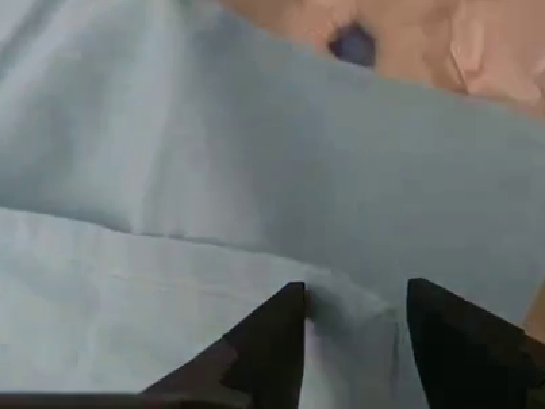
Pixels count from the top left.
Q1. Give me the range from the camera to point column 84, row 127.
A1. I'd say 18 cm.

Q2. the camera and point column 525, row 207 less than 20 cm apart? Reply YES or NO.
A2. YES

Q3. Depth to point column 286, row 80, please.
A3. It's 14 cm away.

Q4. Would you say point column 223, row 35 is behind point column 7, row 72, depth-wise, from the camera's view? Reply YES or NO.
A4. NO

Q5. More than 20 cm between the camera and point column 198, row 337? Reply YES or NO.
A5. NO

